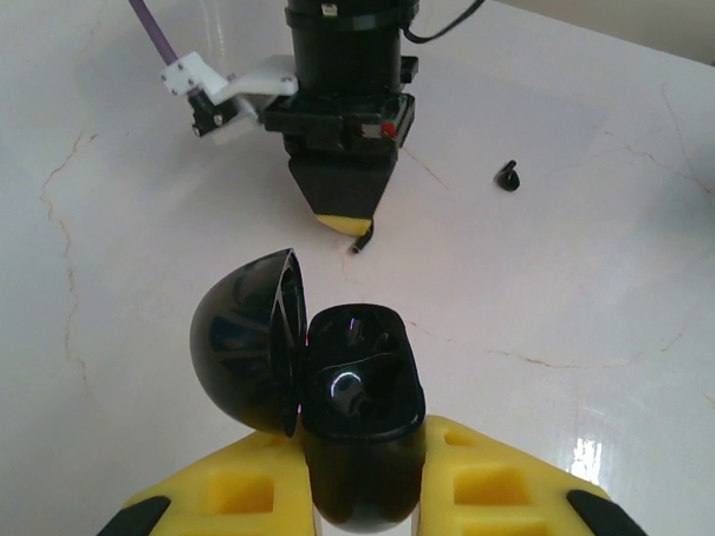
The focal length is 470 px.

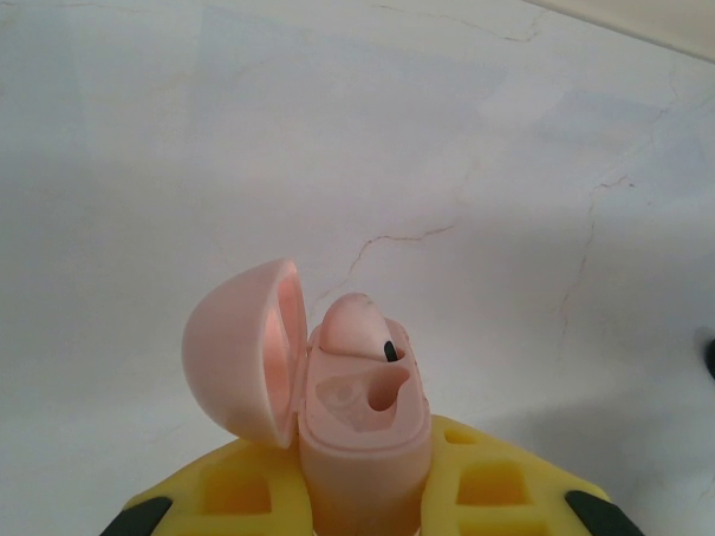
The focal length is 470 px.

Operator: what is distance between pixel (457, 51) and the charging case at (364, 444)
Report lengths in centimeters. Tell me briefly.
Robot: Somewhere around 41.7 centimeters.
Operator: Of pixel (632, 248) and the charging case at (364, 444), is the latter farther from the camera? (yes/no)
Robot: No.
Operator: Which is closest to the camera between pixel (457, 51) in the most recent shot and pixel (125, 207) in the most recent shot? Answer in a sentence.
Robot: Pixel (125, 207) in the most recent shot is nearer the lens.
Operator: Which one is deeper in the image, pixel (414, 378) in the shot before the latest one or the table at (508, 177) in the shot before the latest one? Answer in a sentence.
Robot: The table at (508, 177) in the shot before the latest one lies farther out.
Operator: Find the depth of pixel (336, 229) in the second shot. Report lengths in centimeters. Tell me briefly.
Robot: Maybe 28.3 centimeters.
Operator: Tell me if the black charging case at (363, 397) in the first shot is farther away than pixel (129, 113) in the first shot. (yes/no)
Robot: No.
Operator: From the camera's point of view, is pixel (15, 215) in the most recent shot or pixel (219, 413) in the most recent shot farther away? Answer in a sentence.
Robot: I'd go with pixel (15, 215) in the most recent shot.
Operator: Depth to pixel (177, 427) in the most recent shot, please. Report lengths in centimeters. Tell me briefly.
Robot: Roughly 20.8 centimeters.
